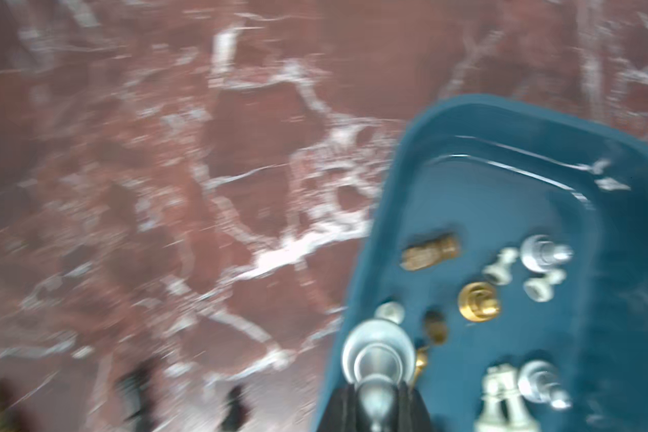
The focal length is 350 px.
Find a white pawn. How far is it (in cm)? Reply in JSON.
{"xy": [499, 271], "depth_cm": 23.4}
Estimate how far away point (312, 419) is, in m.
0.243
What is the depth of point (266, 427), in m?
0.244
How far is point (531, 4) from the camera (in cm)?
27.1
